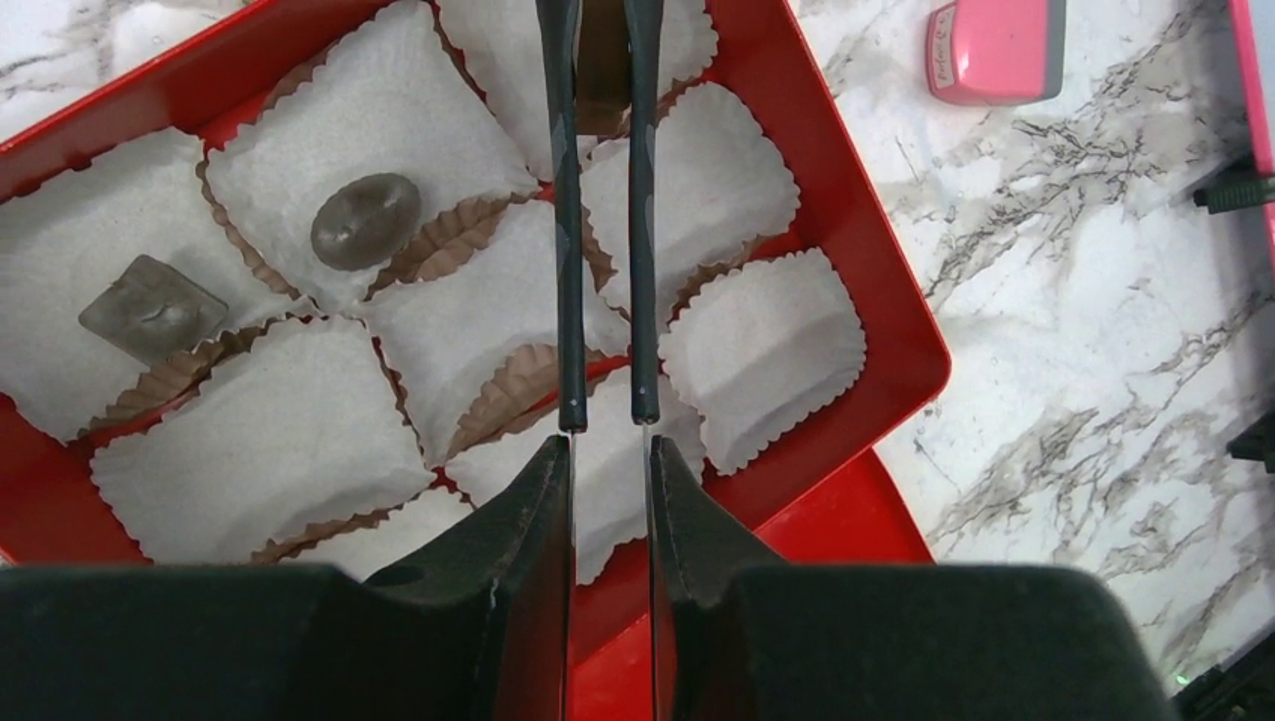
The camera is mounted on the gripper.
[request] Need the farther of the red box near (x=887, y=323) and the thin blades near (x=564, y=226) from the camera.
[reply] The more distant is the red box.
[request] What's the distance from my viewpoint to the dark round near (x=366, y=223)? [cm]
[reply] 20.1 centimeters.
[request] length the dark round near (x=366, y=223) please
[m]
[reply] Somewhere around 0.037 meters.
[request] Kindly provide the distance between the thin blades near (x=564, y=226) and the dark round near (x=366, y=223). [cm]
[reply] It comes to 9.2 centimeters.
